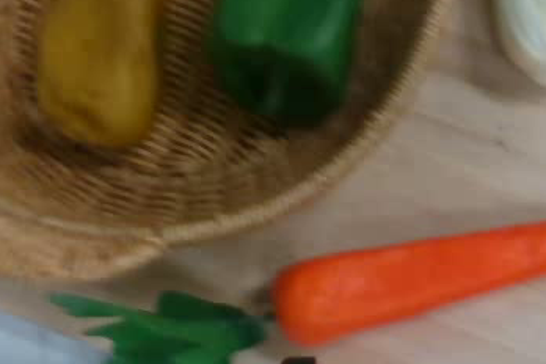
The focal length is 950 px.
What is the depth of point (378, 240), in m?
0.46
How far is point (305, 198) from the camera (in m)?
0.39
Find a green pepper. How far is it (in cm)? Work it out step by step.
Location: (291, 16)
Edge pixels: (213, 5), (356, 36)
Apparent size = √((356 − 213)² + (36 − 5)²) = 146 px
Real size ≈ 6.4 cm
Distance = focal length × real size / apparent size = 950 × 6.4 / 146 = 41.6 cm
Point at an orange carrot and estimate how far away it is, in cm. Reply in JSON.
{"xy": [452, 275], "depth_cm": 42.6}
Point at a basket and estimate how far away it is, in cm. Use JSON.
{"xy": [19, 237], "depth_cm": 35.3}
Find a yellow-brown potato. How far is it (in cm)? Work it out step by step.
Location: (99, 47)
Edge pixels: (36, 47), (157, 51)
Apparent size = √((157 − 36)² + (51 − 47)²) = 121 px
Real size ≈ 5.3 cm
Distance = focal length × real size / apparent size = 950 × 5.3 / 121 = 41.6 cm
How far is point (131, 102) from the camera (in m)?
0.43
